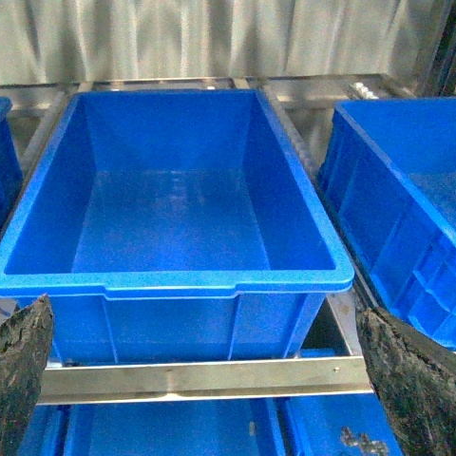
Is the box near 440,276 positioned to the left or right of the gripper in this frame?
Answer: right
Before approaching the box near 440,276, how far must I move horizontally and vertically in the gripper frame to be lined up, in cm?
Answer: 28.1 to the right, 17.6 down
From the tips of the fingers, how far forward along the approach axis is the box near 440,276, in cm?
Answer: 25.3
